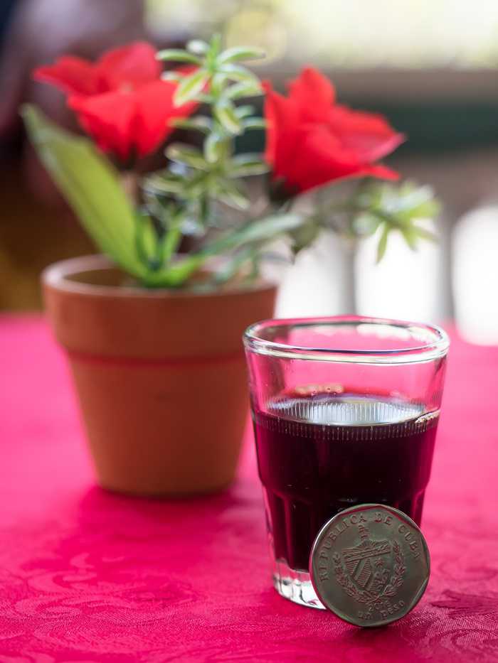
How wide does the terracotta flower pot at pixel (155, 375) measure?
A: 122 millimeters B: 46 millimeters C: 75 millimeters D: 197 millimeters
C

What is the true length of the clear glass tumbler at pixel (340, 425), not its size in pixels?
A: 69 millimeters B: 271 millimeters C: 172 millimeters D: 109 millimeters
A

Not the length, the width: how wide is the clear glass tumbler at pixel (340, 425)?
A: 78 millimeters B: 15 millimeters C: 45 millimeters D: 26 millimeters
C

